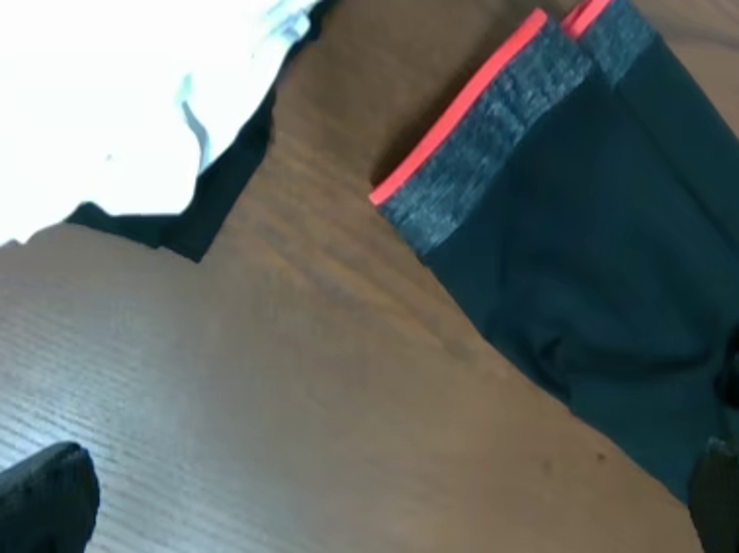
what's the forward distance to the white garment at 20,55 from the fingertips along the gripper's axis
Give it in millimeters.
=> Roughly 189 mm ahead of the tips.
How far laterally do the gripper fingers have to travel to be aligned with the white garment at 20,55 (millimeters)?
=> 150 mm left.
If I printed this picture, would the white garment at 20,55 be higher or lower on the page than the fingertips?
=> The white garment at 20,55 is higher in the picture.
